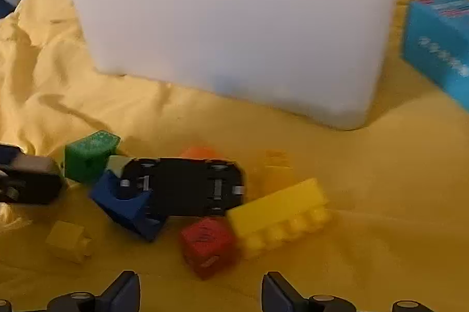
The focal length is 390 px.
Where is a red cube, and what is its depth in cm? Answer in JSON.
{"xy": [208, 245], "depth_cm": 18.1}
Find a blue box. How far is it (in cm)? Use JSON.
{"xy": [466, 51], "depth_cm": 24.2}
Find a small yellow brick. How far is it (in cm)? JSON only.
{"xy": [66, 240], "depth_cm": 19.5}
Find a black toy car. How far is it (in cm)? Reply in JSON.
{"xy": [182, 184], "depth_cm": 19.6}
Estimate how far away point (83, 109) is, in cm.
28.6
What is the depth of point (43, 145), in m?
0.258
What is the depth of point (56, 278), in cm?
19.4
